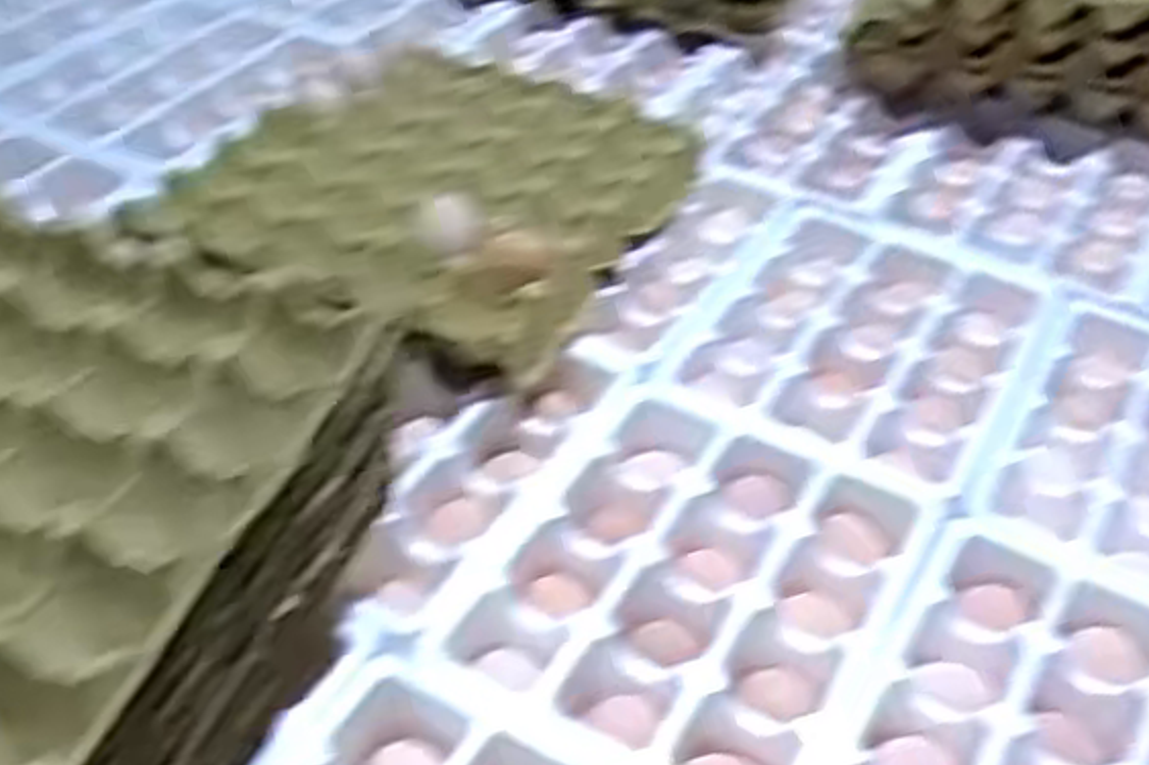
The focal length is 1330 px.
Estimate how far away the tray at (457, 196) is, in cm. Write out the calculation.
Opposite edges: (171, 175), (566, 339)
True size: about 27.9 cm
Size in the image = sqrt((566 - 171)^2 + (339 - 175)^2) = 428 px
Distance from the camera = focal length * true size / size in the image = 1330 * 27.9 / 428 = 86.7 cm
